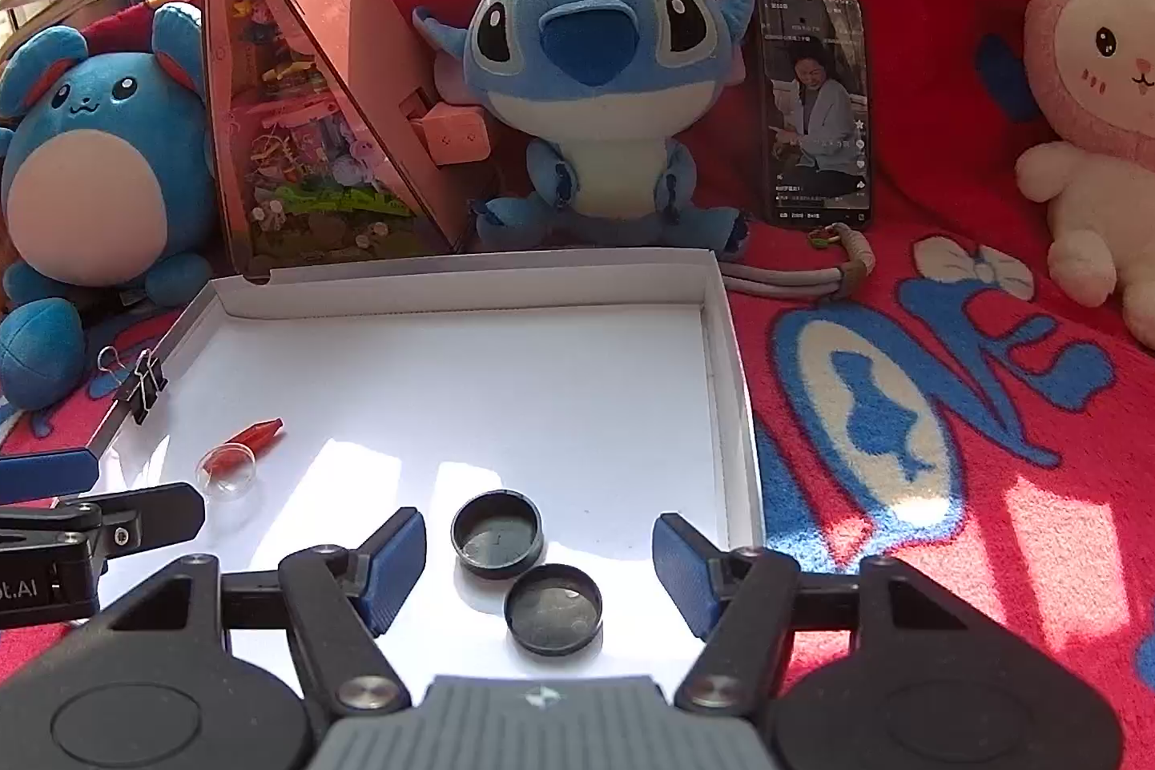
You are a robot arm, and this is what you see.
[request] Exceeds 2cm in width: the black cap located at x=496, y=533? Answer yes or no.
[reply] yes
